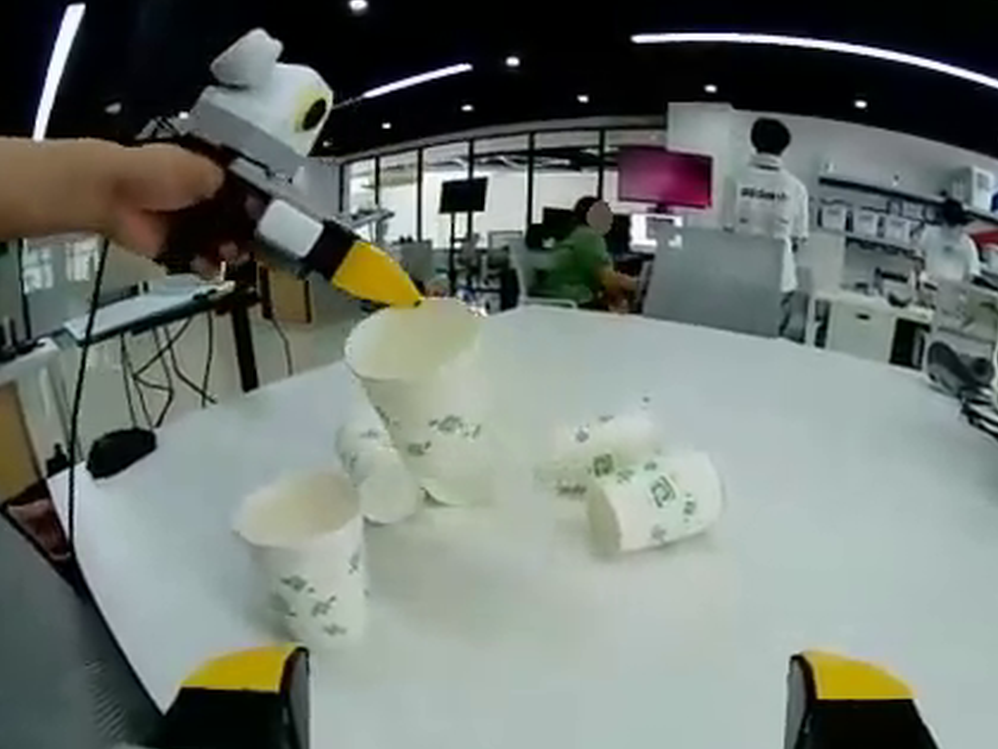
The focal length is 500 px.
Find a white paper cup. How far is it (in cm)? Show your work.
Pixel: (412, 357)
Endpoints: (374, 408), (485, 399)
Size in the image = sqrt((485 - 374)**2 + (408 - 399)**2) = 111 px
Actual size ~ 5.8 cm
Distance from the camera = focal length * actual size / size in the image = 500 * 5.8 / 111 = 26.1 cm
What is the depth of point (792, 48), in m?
2.976
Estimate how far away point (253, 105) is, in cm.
19.7
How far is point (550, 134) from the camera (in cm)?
500.8
